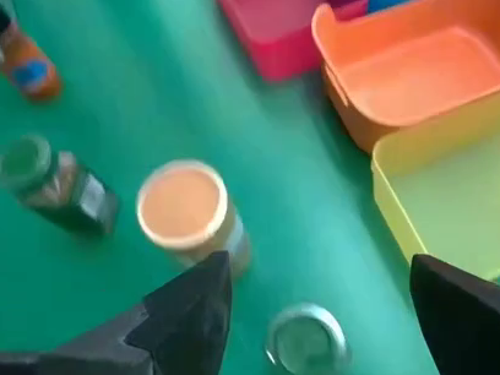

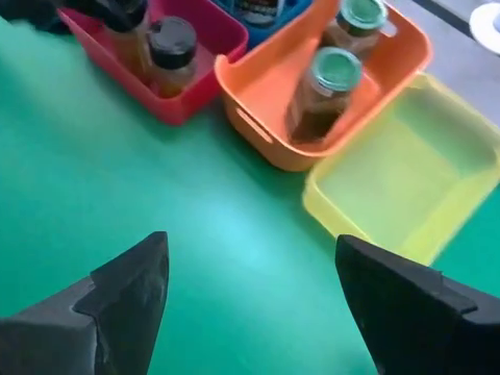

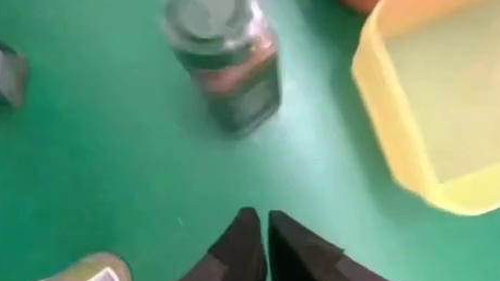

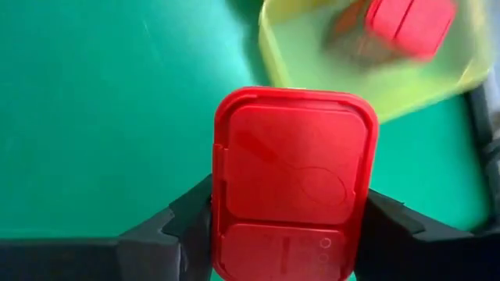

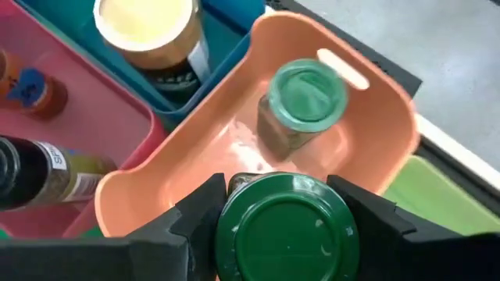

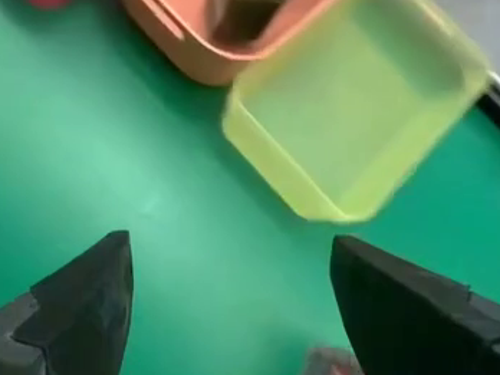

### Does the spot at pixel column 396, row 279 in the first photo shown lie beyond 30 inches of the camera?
No

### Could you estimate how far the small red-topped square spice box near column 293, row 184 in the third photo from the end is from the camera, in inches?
2.9 inches

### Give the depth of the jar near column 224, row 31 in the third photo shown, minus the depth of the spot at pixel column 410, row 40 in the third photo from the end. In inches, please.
-1.7 inches

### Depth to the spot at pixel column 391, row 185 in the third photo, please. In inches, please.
10.1 inches

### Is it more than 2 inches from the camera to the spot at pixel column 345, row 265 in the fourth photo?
Yes

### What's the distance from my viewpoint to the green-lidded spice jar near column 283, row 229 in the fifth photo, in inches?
3.0 inches

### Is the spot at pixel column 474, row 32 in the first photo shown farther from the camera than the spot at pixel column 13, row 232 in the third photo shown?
Yes

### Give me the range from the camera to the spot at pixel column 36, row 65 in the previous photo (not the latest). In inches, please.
10.4 inches

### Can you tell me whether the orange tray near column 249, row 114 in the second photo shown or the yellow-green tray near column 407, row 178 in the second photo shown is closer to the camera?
The orange tray

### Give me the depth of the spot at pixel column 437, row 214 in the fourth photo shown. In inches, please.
12.5 inches

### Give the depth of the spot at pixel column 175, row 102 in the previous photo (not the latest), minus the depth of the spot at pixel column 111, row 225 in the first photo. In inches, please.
-6.0 inches

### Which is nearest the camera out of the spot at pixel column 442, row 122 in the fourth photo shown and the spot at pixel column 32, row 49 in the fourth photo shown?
The spot at pixel column 32, row 49 in the fourth photo shown

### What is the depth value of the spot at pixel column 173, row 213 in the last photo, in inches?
13.5 inches

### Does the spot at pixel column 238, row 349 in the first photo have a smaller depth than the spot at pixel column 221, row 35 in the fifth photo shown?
No

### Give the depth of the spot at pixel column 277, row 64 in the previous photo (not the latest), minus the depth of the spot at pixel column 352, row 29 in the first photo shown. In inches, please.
-5.8 inches

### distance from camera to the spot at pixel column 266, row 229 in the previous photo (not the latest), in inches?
3.0 inches

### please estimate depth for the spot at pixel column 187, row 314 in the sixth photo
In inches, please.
13.0 inches

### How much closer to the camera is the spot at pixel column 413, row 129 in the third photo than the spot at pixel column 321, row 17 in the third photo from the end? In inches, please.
2.1 inches

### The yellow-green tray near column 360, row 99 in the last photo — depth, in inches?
16.1 inches

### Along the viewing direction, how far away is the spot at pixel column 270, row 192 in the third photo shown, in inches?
10.1 inches

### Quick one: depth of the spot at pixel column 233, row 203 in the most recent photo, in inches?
14.1 inches

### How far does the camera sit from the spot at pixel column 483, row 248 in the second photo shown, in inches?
14.9 inches

